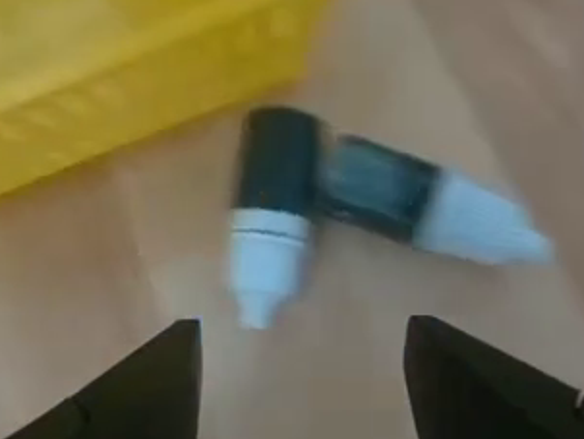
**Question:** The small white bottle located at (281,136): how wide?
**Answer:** 0.7 in.

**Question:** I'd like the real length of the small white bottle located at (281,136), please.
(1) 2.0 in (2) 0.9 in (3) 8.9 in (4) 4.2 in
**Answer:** (1)

